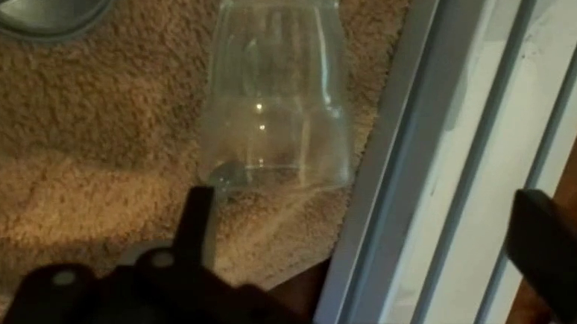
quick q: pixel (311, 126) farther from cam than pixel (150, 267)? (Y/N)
Y.
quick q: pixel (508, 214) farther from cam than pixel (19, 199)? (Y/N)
Y.
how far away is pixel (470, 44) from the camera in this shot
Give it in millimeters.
194 mm.
